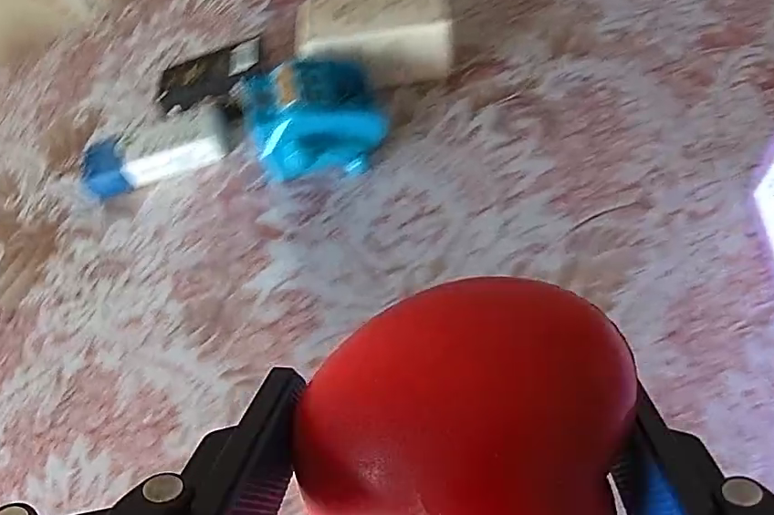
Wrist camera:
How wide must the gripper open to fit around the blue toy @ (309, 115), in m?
0.079
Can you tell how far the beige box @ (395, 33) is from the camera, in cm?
33.8
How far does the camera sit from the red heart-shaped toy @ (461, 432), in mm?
79
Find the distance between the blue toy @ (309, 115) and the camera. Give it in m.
0.304
